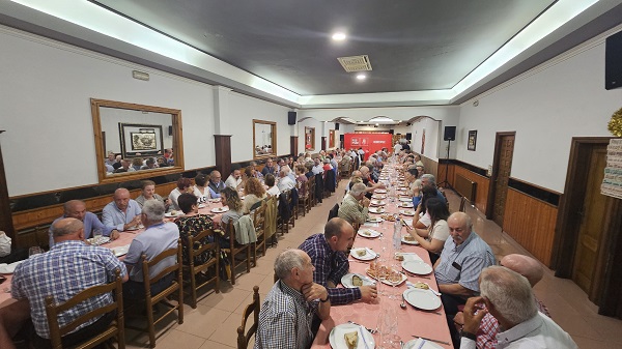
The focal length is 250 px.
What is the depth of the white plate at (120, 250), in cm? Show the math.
Edge pixels: (110, 248), (129, 245)
True size ≈ 19.7 cm
Size in pixels = sqrt((129 - 110)^2 + (248 - 245)^2) = 19 px
Distance = focal length * true size / size in pixels = 250 * 19.7 / 19 = 259.2 cm
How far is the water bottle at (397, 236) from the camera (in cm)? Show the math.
Edge pixels: (398, 217), (395, 251)
True size ≈ 32.4 cm
Size in pixels = sqrt((398 - 395)^2 + (251 - 217)^2) = 34 px
Distance = focal length * true size / size in pixels = 250 * 32.4 / 34 = 238.2 cm
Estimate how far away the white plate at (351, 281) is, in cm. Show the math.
Edge pixels: (340, 280), (375, 281)
True size ≈ 26.7 cm
Size in pixels = sqrt((375 - 340)^2 + (281 - 280)^2) = 35 px
Distance = focal length * true size / size in pixels = 250 * 26.7 / 35 = 190.7 cm
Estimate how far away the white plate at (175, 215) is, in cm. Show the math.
Edge pixels: (165, 218), (183, 213)
True size ≈ 26.8 cm
Size in pixels = sqrt((183 - 165)^2 + (218 - 213)^2) = 19 px
Distance = focal length * true size / size in pixels = 250 * 26.8 / 19 = 352.6 cm
